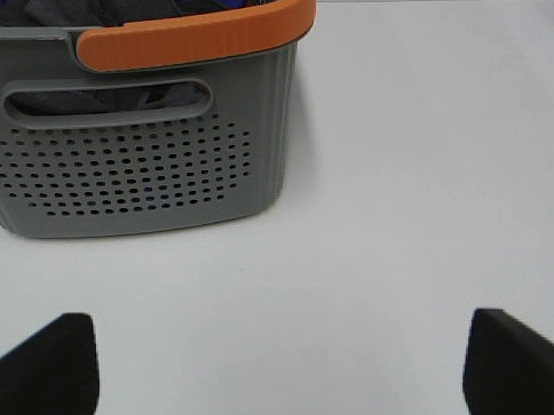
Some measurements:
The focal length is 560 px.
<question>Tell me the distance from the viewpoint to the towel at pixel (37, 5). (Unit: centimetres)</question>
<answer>46.8 centimeters from the camera.</answer>
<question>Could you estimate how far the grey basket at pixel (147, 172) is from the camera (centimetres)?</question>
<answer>Somewhere near 39.3 centimeters.</answer>
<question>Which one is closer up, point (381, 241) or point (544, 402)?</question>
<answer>Pretty sure it's point (544, 402).</answer>
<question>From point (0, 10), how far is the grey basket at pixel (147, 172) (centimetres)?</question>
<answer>Approximately 21.4 centimeters.</answer>
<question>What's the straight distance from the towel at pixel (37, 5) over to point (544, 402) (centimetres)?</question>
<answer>Best guess: 48.8 centimeters.</answer>
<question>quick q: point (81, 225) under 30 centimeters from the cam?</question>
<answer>no</answer>
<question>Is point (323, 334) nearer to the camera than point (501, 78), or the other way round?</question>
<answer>Point (323, 334) is closer to the camera.</answer>
